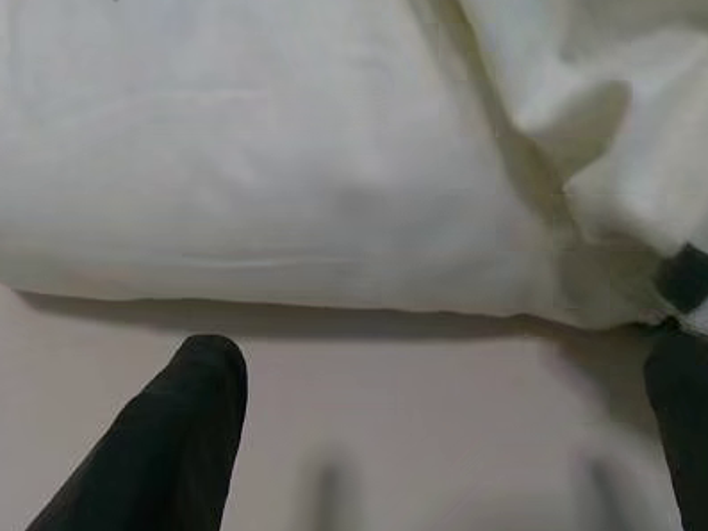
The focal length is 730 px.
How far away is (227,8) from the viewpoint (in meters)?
0.166

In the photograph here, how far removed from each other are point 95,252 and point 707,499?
0.156 m

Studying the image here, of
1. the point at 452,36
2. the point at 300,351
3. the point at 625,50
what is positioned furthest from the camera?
the point at 300,351

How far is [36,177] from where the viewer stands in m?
0.182

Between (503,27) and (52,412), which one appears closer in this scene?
(503,27)

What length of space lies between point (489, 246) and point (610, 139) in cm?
4.5

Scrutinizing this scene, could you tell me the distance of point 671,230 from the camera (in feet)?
0.390

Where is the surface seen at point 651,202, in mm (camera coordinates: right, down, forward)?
(50, -11, 120)

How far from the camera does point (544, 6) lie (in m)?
0.135

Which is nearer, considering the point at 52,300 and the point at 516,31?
the point at 516,31

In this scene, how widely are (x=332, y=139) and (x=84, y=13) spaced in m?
0.068

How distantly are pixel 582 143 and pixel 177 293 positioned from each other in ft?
0.370

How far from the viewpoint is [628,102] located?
12.3 cm

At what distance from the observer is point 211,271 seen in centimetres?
18.5

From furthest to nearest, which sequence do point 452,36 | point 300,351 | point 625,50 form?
point 300,351, point 452,36, point 625,50

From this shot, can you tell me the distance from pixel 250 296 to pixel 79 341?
0.241 feet

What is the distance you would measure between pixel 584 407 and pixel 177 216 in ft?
0.377

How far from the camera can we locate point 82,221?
18.5cm

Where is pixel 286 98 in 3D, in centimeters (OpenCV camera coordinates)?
(-1.5, -3.7, 16.2)

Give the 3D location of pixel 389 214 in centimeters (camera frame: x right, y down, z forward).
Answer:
(0.8, -1.1, 16.6)

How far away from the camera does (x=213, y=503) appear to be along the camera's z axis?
89mm

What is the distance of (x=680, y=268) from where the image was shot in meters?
0.119
